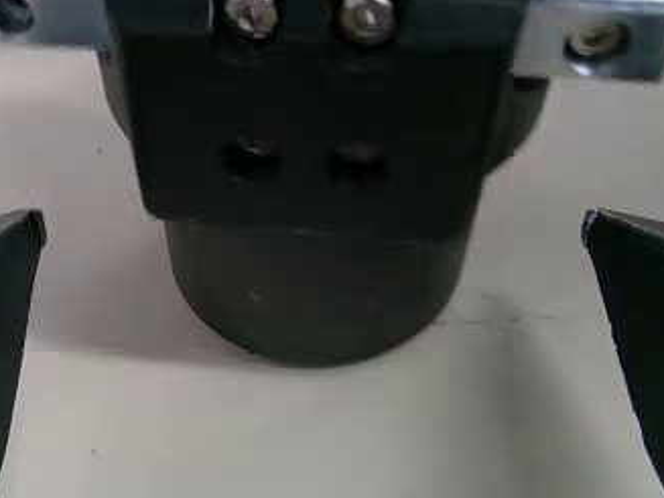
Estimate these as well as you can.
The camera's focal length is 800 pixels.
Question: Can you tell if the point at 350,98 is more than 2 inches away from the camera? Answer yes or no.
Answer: Yes.

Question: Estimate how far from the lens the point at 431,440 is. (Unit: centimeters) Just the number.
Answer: 11.0

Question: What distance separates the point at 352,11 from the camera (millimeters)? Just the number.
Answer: 68

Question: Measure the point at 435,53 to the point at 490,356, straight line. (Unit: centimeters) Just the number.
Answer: 6.1

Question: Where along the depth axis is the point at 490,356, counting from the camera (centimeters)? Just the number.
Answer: 11.9

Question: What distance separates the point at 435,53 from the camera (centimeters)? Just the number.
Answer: 6.9

